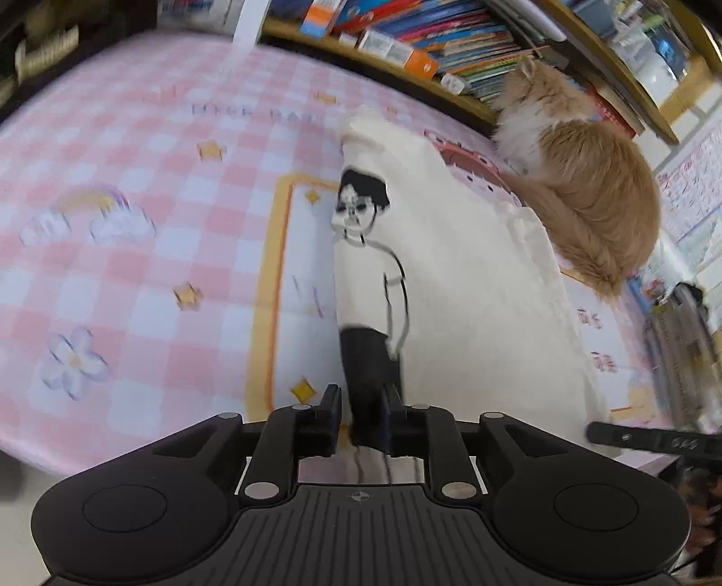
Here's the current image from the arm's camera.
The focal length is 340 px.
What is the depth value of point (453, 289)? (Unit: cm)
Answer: 23.0 cm
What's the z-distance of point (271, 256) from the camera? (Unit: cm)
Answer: 20.9 cm
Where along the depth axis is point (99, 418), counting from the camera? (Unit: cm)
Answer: 11.9 cm
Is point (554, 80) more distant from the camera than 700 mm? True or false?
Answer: False
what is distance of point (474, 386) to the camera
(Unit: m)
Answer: 0.200 m
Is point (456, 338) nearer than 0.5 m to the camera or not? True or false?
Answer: True
